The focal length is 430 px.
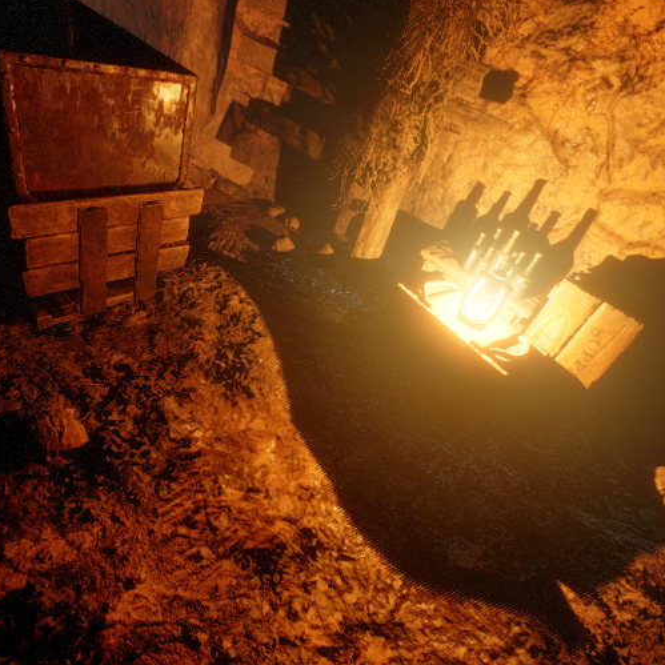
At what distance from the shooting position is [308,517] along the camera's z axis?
2355mm

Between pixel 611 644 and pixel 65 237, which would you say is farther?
pixel 65 237

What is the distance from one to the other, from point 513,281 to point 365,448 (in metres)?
1.85

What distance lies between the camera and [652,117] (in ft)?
10.2

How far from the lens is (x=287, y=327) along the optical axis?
332cm

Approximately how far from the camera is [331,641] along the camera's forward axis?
1.90 meters

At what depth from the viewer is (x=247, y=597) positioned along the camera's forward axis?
6.38ft

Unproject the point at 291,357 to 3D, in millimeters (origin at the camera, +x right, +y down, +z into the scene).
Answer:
(-304, 187, 3111)

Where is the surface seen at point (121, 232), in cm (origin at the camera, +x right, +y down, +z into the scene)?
(-134, -63, 268)

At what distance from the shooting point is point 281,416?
2.78 metres

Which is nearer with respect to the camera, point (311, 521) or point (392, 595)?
point (392, 595)

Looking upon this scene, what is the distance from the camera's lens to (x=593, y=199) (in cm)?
359

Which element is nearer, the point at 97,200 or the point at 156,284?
the point at 97,200

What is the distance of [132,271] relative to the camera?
116 inches

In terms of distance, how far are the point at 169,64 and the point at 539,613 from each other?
3.63 m

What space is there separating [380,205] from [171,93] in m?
2.00

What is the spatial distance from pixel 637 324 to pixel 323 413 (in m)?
2.18

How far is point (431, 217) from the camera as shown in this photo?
176 inches

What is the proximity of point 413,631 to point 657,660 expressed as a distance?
122 centimetres

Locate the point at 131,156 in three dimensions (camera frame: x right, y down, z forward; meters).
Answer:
(-1.21, -1.05, 2.54)

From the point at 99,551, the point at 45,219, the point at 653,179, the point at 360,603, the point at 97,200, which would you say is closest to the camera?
the point at 99,551

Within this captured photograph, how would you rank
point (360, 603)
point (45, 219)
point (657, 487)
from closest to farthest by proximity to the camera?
point (360, 603) < point (45, 219) < point (657, 487)

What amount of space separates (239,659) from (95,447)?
1193mm
